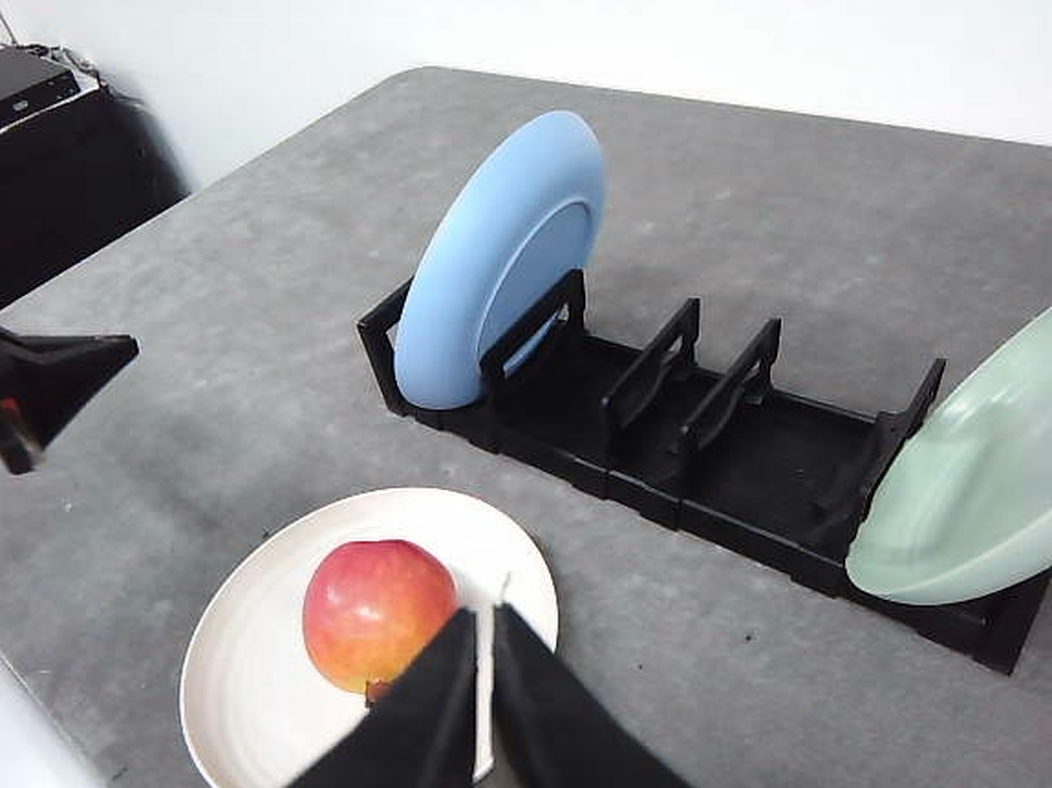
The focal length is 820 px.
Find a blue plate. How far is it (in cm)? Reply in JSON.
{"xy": [522, 223], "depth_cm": 44.1}
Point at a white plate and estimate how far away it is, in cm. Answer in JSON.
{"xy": [260, 712], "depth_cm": 42.9}
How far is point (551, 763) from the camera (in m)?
0.080
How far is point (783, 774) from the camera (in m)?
0.366
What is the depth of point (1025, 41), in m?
0.635
